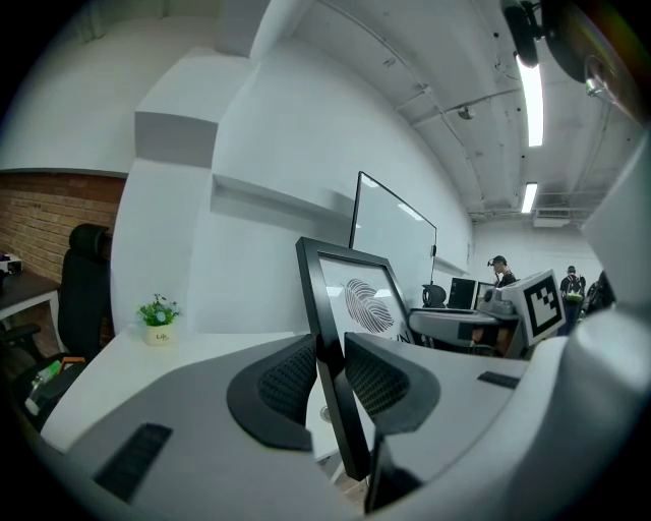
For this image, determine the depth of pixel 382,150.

118.2 centimeters from the camera.

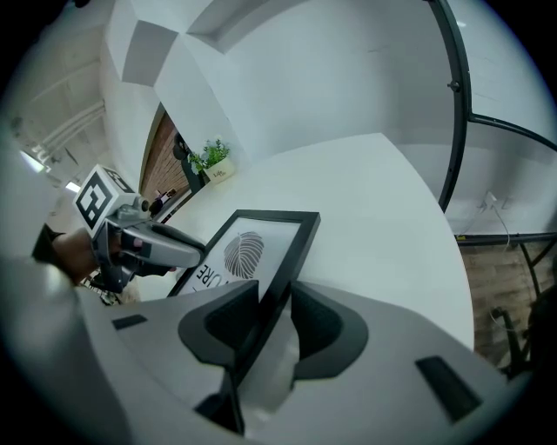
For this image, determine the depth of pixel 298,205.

20.2 centimeters from the camera.

